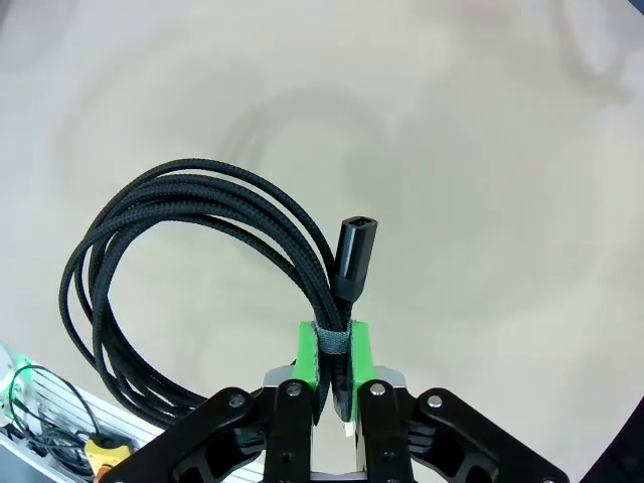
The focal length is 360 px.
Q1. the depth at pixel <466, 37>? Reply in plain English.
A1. I'd say 22.2cm.

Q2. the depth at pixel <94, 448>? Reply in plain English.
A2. I'd say 47.1cm.

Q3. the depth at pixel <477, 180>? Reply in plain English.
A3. I'd say 25.1cm.

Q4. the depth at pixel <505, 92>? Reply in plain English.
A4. I'd say 23.1cm.

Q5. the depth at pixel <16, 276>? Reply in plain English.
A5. I'd say 28.4cm.

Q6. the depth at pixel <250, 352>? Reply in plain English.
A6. I'd say 29.4cm.

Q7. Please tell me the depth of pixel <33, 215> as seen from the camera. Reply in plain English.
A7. 26.6cm from the camera.

